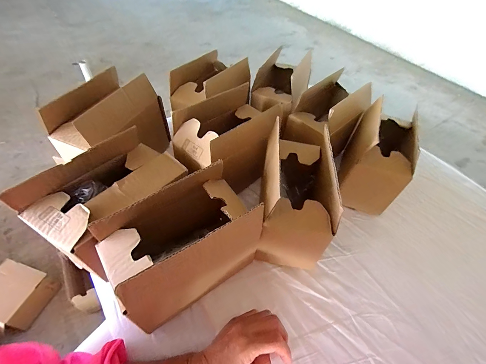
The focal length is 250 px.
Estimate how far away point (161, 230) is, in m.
0.28
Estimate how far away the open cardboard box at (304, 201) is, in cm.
41.2
